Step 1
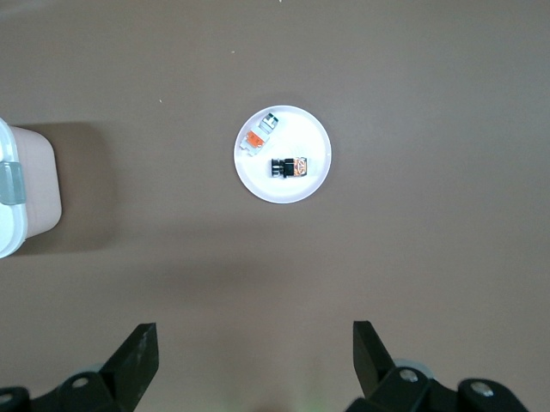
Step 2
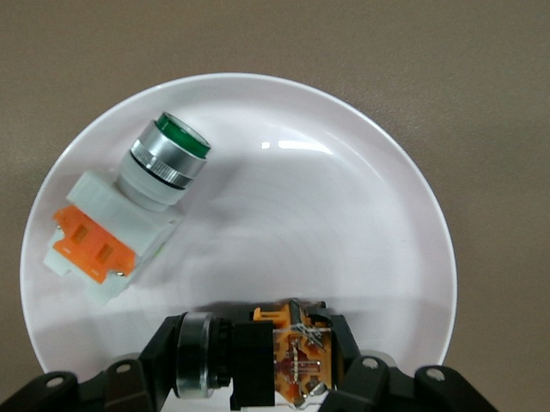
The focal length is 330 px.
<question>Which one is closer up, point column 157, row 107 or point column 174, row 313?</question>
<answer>point column 157, row 107</answer>
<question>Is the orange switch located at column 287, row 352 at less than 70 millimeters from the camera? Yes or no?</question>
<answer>no</answer>
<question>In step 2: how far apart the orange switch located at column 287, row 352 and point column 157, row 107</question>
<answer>112 millimeters</answer>
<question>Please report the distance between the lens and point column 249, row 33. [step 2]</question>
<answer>142 millimeters</answer>
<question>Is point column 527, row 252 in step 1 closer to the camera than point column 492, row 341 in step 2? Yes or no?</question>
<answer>no</answer>
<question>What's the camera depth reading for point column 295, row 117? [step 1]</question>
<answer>633 millimeters</answer>
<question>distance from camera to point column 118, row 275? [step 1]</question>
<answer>678 millimeters</answer>
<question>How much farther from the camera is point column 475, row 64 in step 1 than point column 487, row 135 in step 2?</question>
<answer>477 millimeters</answer>
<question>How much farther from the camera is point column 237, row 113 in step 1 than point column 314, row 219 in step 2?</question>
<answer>488 millimeters</answer>
